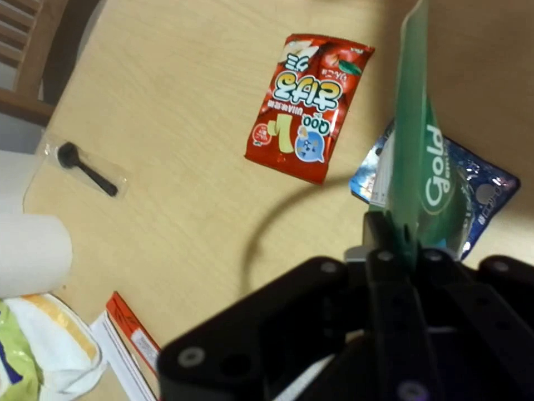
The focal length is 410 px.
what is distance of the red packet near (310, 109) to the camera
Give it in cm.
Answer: Roughly 40.5cm.
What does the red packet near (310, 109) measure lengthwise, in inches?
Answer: Roughly 5.8in.
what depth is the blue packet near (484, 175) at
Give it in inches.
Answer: Roughly 13.5in.
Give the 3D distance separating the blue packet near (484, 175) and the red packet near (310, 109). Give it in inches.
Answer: Roughly 6.9in.
